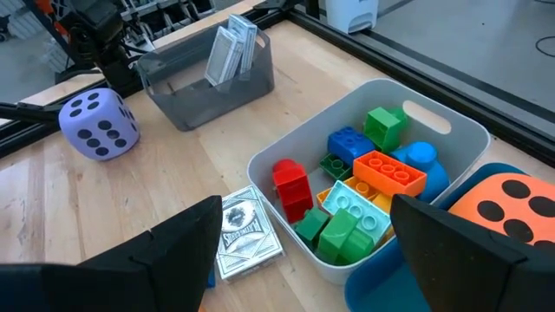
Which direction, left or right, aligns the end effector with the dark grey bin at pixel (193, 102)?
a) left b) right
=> a)
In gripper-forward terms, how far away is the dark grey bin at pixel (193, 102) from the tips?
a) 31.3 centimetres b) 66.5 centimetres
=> a)
